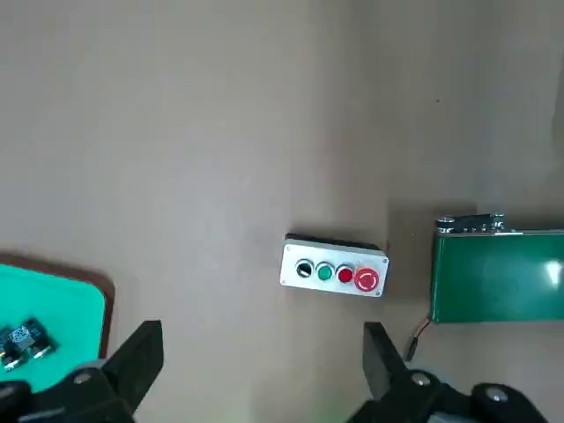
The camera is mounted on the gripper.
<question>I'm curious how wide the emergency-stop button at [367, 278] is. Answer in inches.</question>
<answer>1.5 in</answer>
